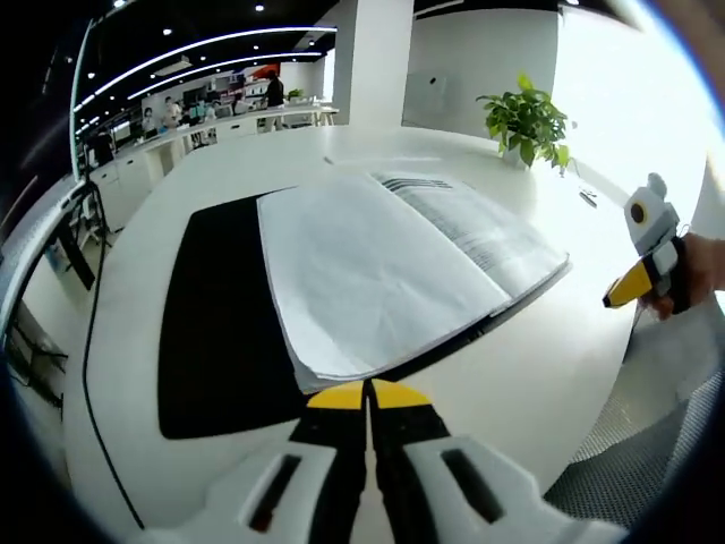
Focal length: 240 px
The camera sees the spot at [518, 178] at a depth of 55.8 centimetres.
Seen from the camera, the spot at [309, 200] lies at a depth of 31.1 centimetres.
From where the picture was taken, the spot at [387, 91] is about 229.4 centimetres away.
In camera coordinates, the spot at [450, 177] has a depth of 43.3 centimetres.
A string stretched from the spot at [450, 177] to the spot at [309, 200] would measure 29.0 centimetres.
Looking through the camera, the spot at [354, 86] is about 210.7 centimetres away.
From the camera's viewpoint, the closer of the spot at [404, 189] and the spot at [487, 86] is the spot at [404, 189].
The segment joining the spot at [354, 86] and the spot at [518, 178] has a length of 246.1 centimetres.
